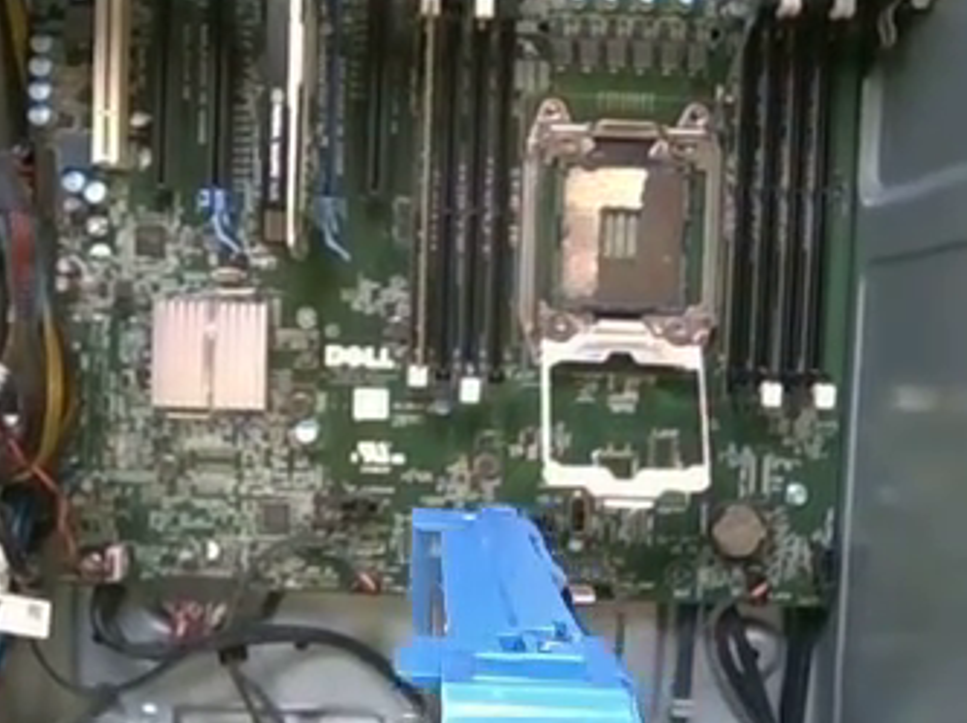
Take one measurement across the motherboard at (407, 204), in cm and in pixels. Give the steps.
Actual size ≈ 31.0 cm
Edges: (55, 194), (848, 217)
Size in pixels = √((848 - 55)² + (217 - 194)²) = 793 px
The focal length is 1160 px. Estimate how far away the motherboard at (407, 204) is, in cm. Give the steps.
Depth = focal length · actual size / size in pixels = 1160 · 31.0 / 793 = 45.3 cm
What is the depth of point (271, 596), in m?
0.469
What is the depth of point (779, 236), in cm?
45.1
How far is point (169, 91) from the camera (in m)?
0.445
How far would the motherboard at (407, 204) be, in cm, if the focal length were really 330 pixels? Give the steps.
Depth = focal length · actual size / size in pixels = 330 · 31.0 / 793 = 12.9 cm
